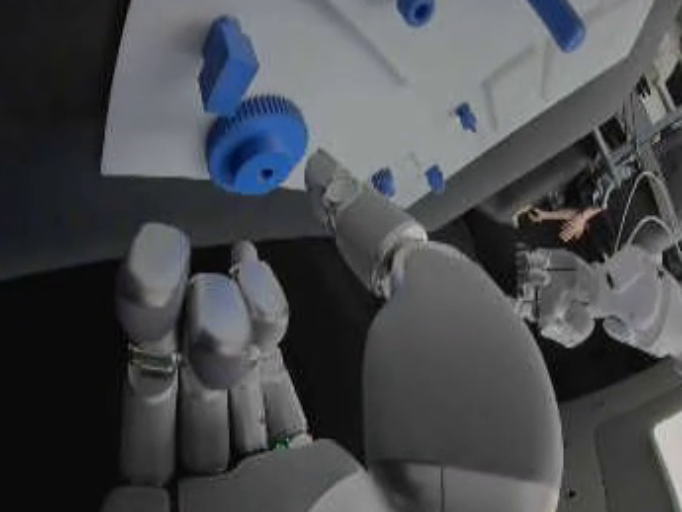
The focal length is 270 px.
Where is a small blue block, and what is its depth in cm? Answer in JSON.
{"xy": [228, 60], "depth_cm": 7.1}
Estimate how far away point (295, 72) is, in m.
0.12
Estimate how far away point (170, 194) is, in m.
0.17
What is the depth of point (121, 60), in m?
0.07
